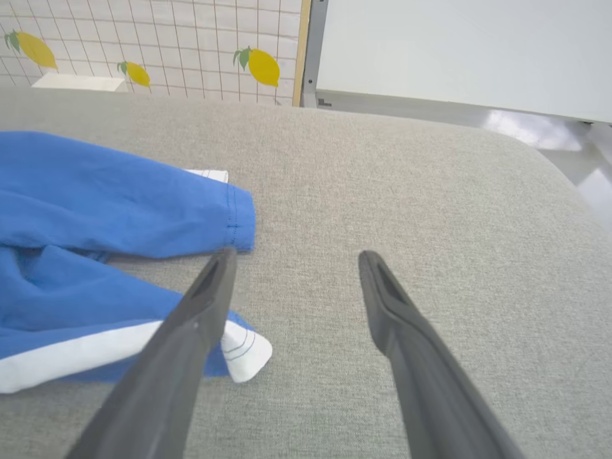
The camera sees the spot at (344, 273) at a depth of 22.3 cm.
The spot at (489, 327) is at a depth of 21.6 cm.
In this photo, of the spot at (179, 29) and the spot at (507, 192), the one closer to the camera is the spot at (507, 192).
From the spot at (79, 193) to the spot at (507, 192) it is 37.6 cm.
Measured in 3D, the distance from the spot at (344, 273) to the spot at (489, 327) is 10.1 cm.
Seen from the camera, the spot at (79, 193) lies at a depth of 20.9 cm.
By my estimate, the spot at (155, 261) is 20.7 cm from the camera.
The camera sees the spot at (276, 194) at a depth of 26.5 cm.
